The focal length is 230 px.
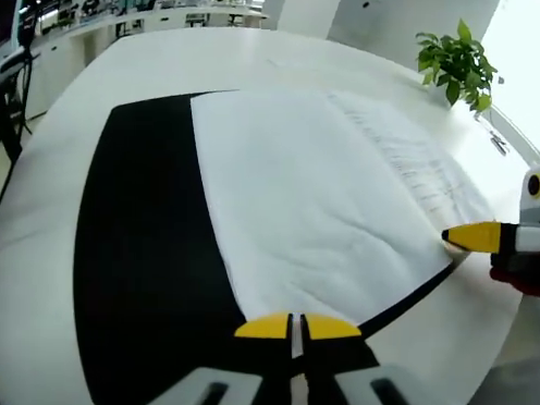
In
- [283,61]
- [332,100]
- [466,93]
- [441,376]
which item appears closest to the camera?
[441,376]

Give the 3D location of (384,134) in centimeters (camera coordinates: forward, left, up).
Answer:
(27.6, -15.4, 9.5)

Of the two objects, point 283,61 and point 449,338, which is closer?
point 449,338

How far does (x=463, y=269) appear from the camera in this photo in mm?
162

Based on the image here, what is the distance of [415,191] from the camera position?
20.8 cm

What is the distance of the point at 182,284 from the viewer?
0.409 ft

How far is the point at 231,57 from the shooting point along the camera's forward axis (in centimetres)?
42.0

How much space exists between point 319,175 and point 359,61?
0.765m

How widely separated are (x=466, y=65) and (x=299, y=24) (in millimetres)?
2384

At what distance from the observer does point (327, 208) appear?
0.576ft

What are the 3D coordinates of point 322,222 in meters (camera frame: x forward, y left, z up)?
(0.167, -0.039, -0.015)

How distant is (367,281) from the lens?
0.458ft

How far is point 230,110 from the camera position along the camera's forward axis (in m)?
0.254

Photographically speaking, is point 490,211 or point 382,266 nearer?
point 382,266

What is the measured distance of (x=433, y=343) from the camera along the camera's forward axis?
4.51 inches

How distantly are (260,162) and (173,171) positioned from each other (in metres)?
0.076

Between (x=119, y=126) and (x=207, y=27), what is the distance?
796mm

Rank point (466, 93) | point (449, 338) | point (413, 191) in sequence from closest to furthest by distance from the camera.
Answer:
point (449, 338)
point (413, 191)
point (466, 93)

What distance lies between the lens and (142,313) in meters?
0.108

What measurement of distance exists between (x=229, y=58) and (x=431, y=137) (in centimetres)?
43.6

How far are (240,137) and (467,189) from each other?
31.1 centimetres

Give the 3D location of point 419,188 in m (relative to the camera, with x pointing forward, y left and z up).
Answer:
(0.212, -0.162, 0.016)

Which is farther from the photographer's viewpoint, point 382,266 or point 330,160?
point 330,160
